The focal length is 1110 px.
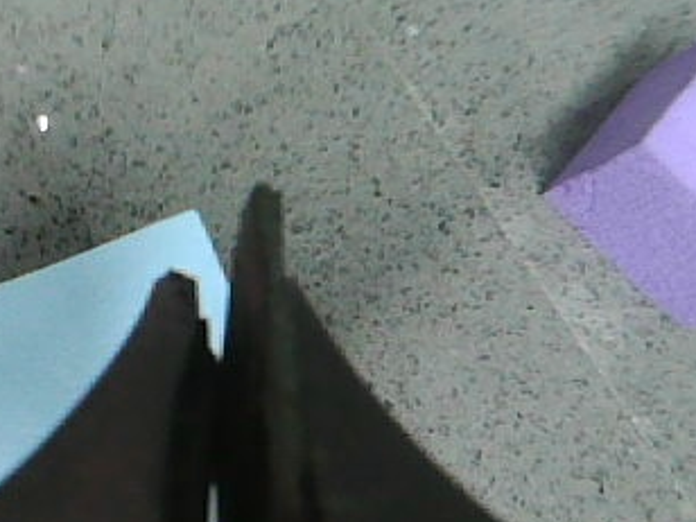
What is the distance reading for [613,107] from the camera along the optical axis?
37.0 centimetres

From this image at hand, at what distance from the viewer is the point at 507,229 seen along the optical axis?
0.353 metres

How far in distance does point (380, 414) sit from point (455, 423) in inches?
9.86

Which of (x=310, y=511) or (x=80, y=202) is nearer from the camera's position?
(x=310, y=511)

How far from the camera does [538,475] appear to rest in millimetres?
344

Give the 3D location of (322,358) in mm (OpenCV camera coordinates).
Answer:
(-2, 9, 102)

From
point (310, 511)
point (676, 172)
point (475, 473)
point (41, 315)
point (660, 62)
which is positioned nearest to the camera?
point (310, 511)

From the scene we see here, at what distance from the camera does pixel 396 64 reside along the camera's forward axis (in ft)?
1.157

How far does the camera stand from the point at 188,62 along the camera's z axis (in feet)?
1.096

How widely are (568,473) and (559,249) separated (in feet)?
0.216

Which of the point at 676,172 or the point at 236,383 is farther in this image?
the point at 676,172

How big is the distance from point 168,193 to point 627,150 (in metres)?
0.130

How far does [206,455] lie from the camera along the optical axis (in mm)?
115

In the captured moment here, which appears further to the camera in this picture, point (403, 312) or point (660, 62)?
point (660, 62)

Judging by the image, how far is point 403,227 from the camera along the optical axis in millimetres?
345

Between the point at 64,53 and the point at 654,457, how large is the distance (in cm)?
21.4

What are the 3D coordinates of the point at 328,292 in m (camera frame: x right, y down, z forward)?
(-0.006, 0.009, 0.335)

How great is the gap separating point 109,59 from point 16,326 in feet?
0.499

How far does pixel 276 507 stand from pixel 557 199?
28.1cm

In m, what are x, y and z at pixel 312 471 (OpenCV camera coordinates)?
(-0.003, 0.015, 0.082)

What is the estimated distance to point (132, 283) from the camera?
0.200 metres

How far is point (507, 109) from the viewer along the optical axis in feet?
1.182

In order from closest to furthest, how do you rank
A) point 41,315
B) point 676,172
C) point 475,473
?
point 41,315 < point 676,172 < point 475,473
